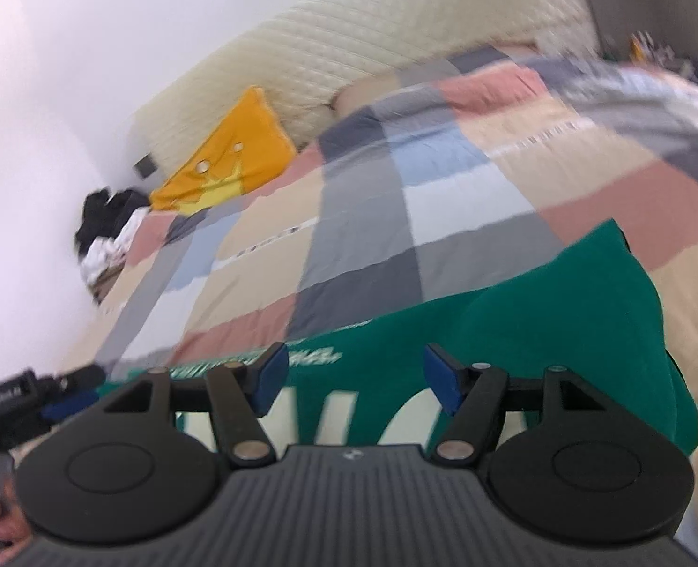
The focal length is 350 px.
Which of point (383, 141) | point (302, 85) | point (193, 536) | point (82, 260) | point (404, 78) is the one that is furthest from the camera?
point (82, 260)

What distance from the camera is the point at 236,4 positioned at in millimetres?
900

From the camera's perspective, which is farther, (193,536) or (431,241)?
(431,241)

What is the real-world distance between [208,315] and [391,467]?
0.521 metres

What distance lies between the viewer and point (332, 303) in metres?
0.402

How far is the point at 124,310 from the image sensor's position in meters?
0.736

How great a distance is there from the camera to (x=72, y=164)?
48.69 inches

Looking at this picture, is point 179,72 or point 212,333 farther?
point 179,72

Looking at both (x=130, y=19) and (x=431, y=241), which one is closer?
(x=431, y=241)

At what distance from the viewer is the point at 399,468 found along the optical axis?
0.175 feet

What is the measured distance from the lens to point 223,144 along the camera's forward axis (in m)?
1.036

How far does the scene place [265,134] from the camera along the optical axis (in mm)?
1002

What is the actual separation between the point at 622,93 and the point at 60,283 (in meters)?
1.967

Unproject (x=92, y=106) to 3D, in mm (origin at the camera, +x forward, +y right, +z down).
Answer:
(1148, -1221, -816)

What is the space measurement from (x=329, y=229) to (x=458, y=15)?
884mm

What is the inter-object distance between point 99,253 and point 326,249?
3.984 feet

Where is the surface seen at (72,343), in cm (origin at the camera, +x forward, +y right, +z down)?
(111.6, -117.5, 27.1)

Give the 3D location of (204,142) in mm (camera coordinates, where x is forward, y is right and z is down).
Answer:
(1080, -515, -493)

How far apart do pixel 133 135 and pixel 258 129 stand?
30.02 inches

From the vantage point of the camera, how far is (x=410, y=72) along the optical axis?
883 millimetres

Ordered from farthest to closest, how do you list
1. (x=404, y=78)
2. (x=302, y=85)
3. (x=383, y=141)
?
(x=302, y=85), (x=404, y=78), (x=383, y=141)

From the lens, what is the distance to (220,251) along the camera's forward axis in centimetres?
70.7

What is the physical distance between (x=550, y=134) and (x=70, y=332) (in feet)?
5.700
